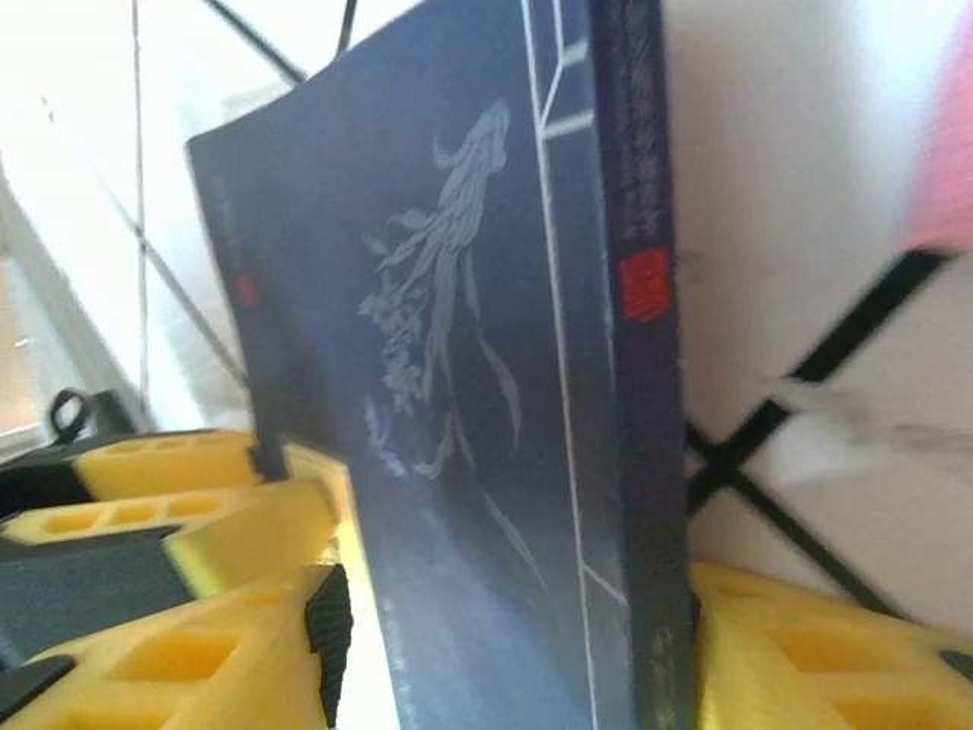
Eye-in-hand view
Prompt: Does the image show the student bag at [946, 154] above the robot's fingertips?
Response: Yes

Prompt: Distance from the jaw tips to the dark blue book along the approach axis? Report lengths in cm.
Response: About 1.2 centimetres

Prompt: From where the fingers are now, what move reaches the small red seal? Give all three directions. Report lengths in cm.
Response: Right 1.4 centimetres, up 5.3 centimetres, back 1.1 centimetres

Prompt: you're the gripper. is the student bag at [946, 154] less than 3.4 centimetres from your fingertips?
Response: No

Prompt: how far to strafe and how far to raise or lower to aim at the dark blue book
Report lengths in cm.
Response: Left 0.6 centimetres, up 3.1 centimetres

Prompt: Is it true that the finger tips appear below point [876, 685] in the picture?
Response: No

